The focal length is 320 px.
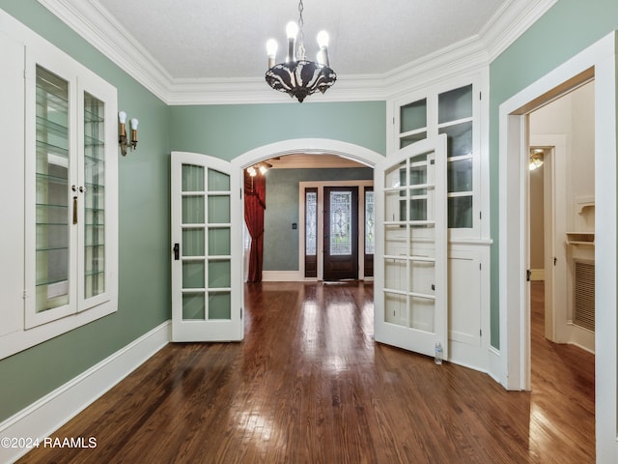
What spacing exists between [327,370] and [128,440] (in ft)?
5.09

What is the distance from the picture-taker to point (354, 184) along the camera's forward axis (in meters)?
7.65

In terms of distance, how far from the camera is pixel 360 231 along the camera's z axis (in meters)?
7.63

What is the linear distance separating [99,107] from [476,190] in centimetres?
321

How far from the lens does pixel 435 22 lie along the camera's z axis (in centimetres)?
252

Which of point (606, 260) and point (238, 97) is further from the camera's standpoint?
point (238, 97)

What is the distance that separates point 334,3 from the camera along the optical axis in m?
2.27

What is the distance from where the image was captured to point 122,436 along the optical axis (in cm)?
193

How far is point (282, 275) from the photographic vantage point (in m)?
7.68

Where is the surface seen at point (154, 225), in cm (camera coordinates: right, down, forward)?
(-160, -7, 328)

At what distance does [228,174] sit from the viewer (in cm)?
353

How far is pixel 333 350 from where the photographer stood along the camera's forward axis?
10.8 ft

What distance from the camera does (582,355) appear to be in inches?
122

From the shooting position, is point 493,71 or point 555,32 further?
point 493,71

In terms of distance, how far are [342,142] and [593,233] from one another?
274 cm

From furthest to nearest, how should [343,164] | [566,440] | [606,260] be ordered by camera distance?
[343,164]
[566,440]
[606,260]

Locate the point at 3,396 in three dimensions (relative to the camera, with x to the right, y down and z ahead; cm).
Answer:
(-164, 88, 169)

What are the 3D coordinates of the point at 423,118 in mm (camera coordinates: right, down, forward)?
(1176, -1166, 3254)

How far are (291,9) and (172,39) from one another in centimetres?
112

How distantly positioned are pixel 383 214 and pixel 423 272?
2.40 ft

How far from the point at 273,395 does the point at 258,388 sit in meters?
0.18

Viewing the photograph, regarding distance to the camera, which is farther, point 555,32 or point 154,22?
point 154,22

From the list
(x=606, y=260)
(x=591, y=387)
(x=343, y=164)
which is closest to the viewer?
(x=606, y=260)
